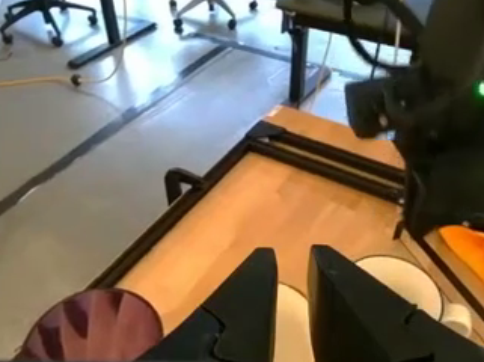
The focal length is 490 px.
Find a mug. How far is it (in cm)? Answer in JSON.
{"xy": [391, 270], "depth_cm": 42.2}
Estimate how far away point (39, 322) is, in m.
0.320
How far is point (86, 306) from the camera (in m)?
0.339
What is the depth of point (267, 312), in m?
0.073
